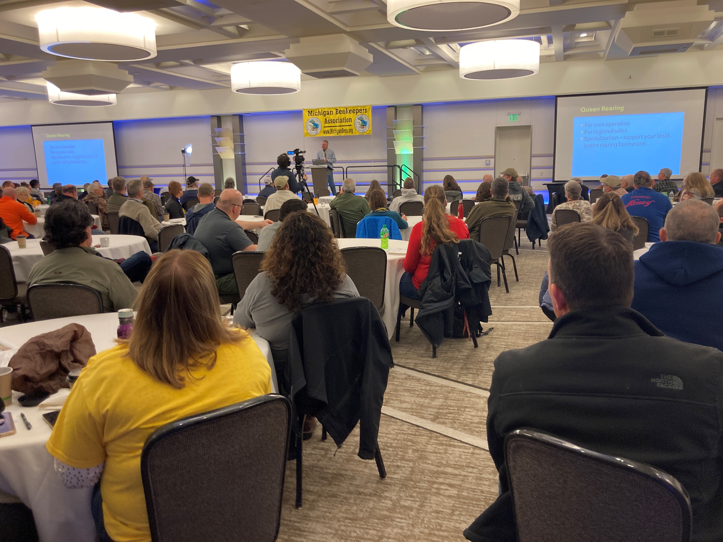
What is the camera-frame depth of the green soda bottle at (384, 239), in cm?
468.0
